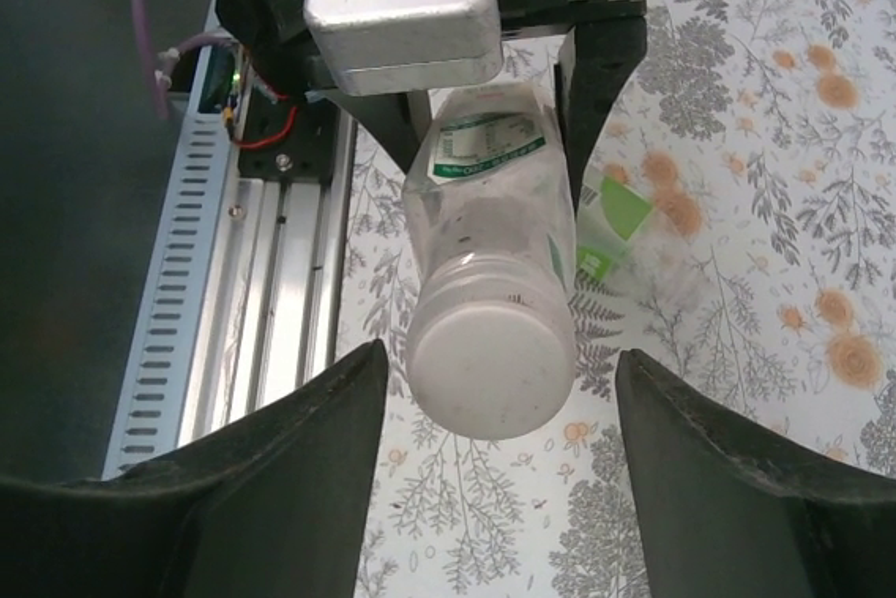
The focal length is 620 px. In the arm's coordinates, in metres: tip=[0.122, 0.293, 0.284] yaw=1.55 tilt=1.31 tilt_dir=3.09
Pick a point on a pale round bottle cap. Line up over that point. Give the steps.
Pale round bottle cap: at (489, 363)
Spot straight below the gripper: (500, 361)
Offset right in the image ≈ -0.003 m
Offset up in the image ≈ -0.002 m
Image right, in the arm's axes = (cos(yaw), sin(yaw)) = (cos(1.55), sin(1.55)) = (0.021, 1.000)
Image up, in the arm's axes = (-sin(yaw), cos(yaw)) = (-1.000, 0.021)
Move = offset right × image right + offset up × image up = -0.003 × (0.021, 1.000) + (-0.002) × (-1.000, 0.021) = (0.002, -0.003) m
Target = tip + move = (0.122, 0.293) + (0.002, -0.003) = (0.124, 0.290) m
Distance to move = √(0.002² + (-0.003)²) = 0.004 m
Lined up before moving (within 0.02 m)? 0.004 < 0.02, so yes
